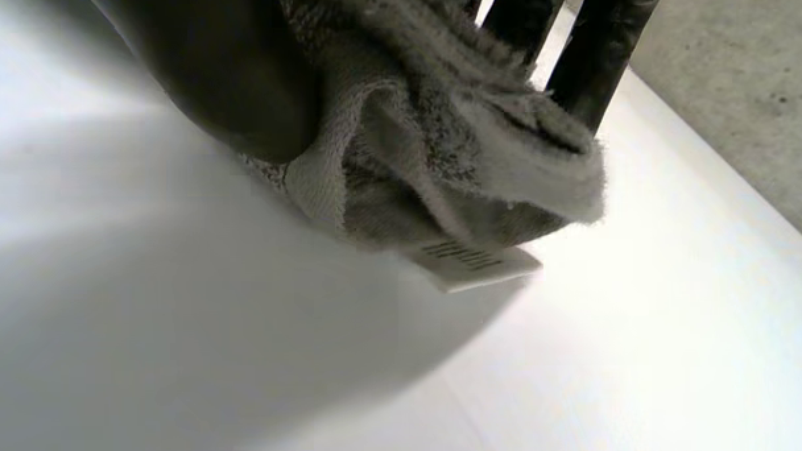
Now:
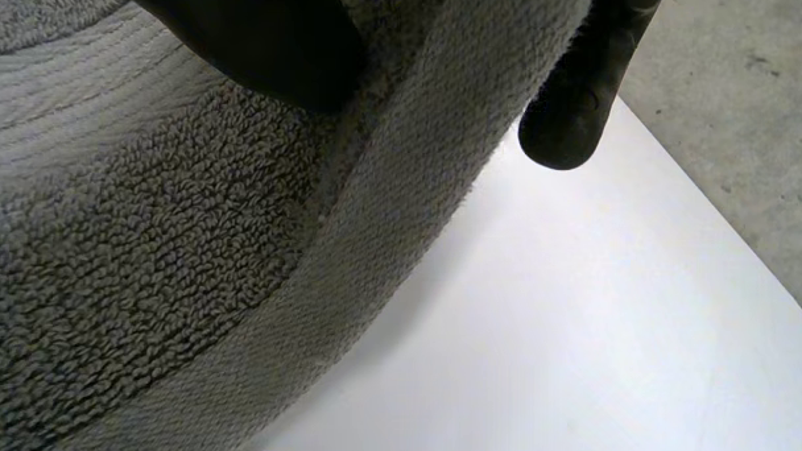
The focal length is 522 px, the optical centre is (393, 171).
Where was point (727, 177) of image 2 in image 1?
out of view
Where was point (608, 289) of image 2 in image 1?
out of view
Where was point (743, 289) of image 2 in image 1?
out of view
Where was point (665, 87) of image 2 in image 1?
out of view
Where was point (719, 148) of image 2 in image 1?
out of view
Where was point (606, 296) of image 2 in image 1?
out of view
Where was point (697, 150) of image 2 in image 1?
out of view
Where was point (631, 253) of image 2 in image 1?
out of view
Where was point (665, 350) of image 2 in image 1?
out of view
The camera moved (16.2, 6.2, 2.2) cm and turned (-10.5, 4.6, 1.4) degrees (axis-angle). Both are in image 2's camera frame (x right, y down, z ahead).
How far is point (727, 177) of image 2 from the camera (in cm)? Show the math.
Same point in image 1: out of view, so can't triangulate
Estimated depth: about 48.9 cm
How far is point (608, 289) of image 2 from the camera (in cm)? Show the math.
Same point in image 1: out of view, so can't triangulate
Estimated depth: about 29.9 cm
